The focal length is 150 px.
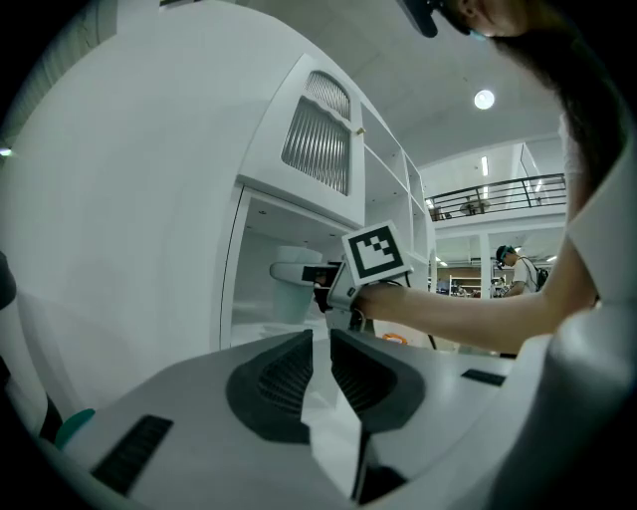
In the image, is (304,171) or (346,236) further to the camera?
(304,171)

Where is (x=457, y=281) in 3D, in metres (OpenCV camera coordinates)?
(4.999, 0.928, 4.278)

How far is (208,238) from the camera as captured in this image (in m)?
0.176

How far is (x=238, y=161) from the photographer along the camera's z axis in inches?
7.68

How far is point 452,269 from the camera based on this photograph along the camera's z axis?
14.816 ft

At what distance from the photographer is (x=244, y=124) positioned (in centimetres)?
19.8

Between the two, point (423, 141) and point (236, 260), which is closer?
point (236, 260)

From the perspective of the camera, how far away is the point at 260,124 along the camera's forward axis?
0.208 m

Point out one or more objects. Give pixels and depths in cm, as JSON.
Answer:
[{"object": "cup", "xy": [295, 288], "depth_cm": 22.0}]

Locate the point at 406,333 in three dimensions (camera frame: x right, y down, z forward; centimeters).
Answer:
(54.8, 48.7, 80.6)

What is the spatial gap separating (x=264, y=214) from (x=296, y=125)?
0.681ft

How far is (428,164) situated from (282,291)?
18.391ft

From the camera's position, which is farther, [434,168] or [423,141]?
[434,168]

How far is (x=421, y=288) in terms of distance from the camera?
79.3cm

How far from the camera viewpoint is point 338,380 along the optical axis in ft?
0.297

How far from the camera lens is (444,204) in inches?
147.57

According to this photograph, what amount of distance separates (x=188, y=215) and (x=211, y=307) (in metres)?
0.130

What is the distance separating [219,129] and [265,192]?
0.490 feet
